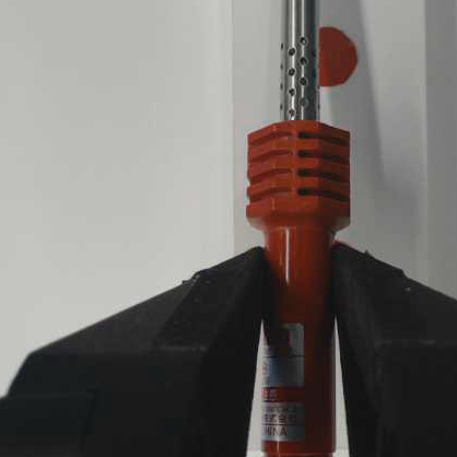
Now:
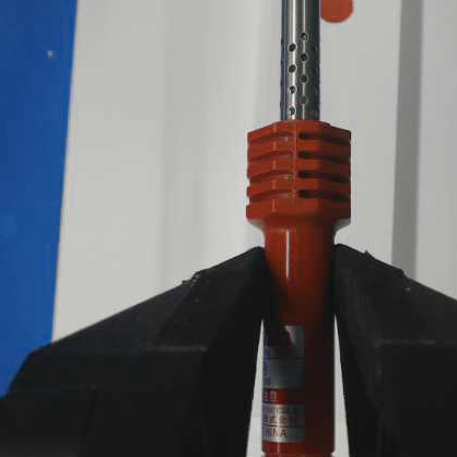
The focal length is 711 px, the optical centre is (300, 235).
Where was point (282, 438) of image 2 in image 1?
moved
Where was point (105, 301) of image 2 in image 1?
[29, 293]
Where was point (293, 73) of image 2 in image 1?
moved
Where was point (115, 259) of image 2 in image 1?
[37, 234]
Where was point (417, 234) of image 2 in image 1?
out of view
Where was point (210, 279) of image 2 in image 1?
on the gripper
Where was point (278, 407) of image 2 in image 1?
moved
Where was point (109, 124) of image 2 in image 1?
[13, 43]
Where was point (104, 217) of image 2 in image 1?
[17, 176]
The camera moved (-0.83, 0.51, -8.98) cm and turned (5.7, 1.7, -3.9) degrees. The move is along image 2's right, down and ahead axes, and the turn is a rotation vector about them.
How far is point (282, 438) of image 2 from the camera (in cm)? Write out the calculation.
Same point in image 1: it moved, so can't triangulate
Depth ≈ 15.0 cm
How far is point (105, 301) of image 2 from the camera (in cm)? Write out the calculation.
Same point in image 1: (29, 293)
Lens distortion: small
Corrected for the turn = (29, 293) rotated by (-5.7, -1.7, 3.9) degrees = (-5, 346)
Disparity in x = -5 − 105 = -110 px
Pixels from centre = -5 − 300 = -305 px
Depth = (focal length × move right − pixels from centre × move ahead) / disparity = (711 × (-0.83) − (-305) × (-8.98)) / (-110) = (-590.13 − 2738.9) / (-110) = -3329.03 / (-110) = 30.3 cm
